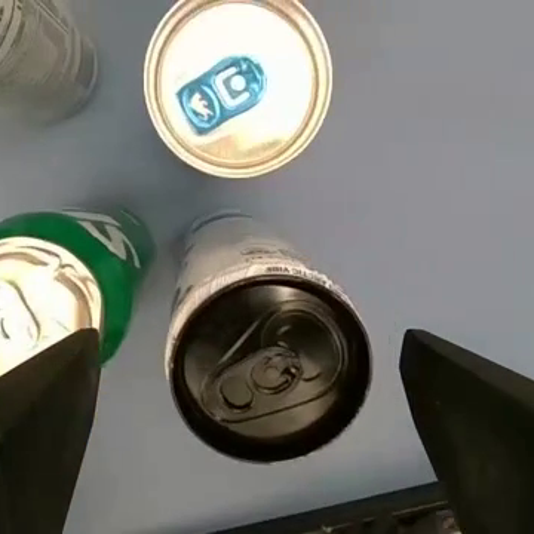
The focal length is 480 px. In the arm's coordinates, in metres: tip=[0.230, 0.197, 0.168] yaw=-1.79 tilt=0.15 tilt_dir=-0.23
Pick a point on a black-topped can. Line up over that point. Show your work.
Black-topped can: at (267, 364)
Going straight down, the gripper lands at: (249, 327)
Offset right in the image ≈ 0.004 m
Offset up in the image ≈ -0.009 m
Image right, in the arm's axes = (cos(yaw), sin(yaw)) = (cos(-1.79), sin(-1.79)) = (-0.217, -0.976)
Image up, in the arm's axes = (-sin(yaw), cos(yaw)) = (0.976, -0.217)
Move = offset right × image right + offset up × image up = 0.004 × (-0.217, -0.976) + (-0.009) × (0.976, -0.217) = (-0.010, -0.002) m
Goal = tip + move = (0.230, 0.197) + (-0.010, -0.002) = (0.220, 0.195) m
Length of the move = √((-0.010)² + (-0.002)²) = 0.010 m
Lined up already (within 0.02 m)? 0.010 < 0.02, so yes
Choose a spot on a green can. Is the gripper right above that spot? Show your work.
Green can: at (28, 303)
Going straight down, the gripper lands at: (249, 327)
Offset right in the image ≈ -0.066 m
Offset up in the image ≈ 0.000 m
Image right, in the arm's axes = (cos(yaw), sin(yaw)) = (cos(-1.79), sin(-1.79)) = (-0.217, -0.976)
Image up, in the arm's axes = (-sin(yaw), cos(yaw)) = (0.976, -0.217)
Move = offset right × image right + offset up × image up = -0.066 × (-0.217, -0.976) + 0.000 × (0.976, -0.217) = (0.014, 0.064) m
Goal = tip + move = (0.230, 0.197) + (0.014, 0.064) = (0.244, 0.261) m
Length of the move = √(0.014² + 0.064²) = 0.066 m
Lined up (within 0.02 m)? 0.066 ≥ 0.02, so no
